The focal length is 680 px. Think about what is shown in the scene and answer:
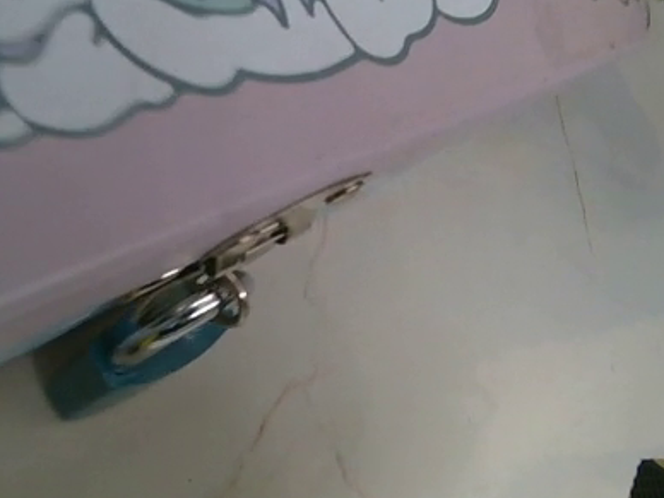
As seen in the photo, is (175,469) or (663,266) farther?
(663,266)

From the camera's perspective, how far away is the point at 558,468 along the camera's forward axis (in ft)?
0.587

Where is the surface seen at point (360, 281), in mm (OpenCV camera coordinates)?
(6, 8, 159)

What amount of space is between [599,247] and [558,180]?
0.084ft

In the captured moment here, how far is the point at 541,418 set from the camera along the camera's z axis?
0.181 meters

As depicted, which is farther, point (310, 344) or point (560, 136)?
point (560, 136)

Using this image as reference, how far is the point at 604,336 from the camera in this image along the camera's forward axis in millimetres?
210

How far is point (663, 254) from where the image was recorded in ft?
0.811

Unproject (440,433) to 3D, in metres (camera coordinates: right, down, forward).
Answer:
(0.025, 0.043, 0.158)

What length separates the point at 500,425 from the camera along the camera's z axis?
0.562 ft

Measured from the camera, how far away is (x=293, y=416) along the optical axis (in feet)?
0.447

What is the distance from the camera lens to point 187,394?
12.4cm

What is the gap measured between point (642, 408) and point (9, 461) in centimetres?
18.0

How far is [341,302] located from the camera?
0.504 ft

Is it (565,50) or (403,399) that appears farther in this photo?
(403,399)

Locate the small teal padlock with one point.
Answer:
(113,365)

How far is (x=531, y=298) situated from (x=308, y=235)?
76mm

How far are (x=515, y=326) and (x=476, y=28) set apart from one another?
4.65 inches
